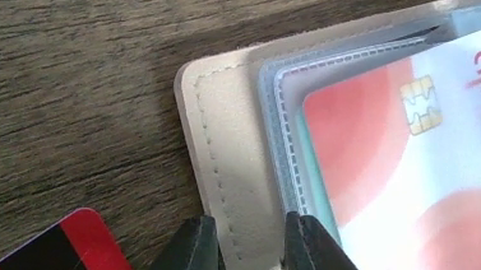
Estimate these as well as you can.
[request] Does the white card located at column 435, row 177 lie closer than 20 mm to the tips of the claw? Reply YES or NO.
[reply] NO
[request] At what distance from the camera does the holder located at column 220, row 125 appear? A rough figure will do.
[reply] 97 mm
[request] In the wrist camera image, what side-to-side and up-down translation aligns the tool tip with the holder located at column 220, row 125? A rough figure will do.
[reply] left: 6 mm / up: 20 mm
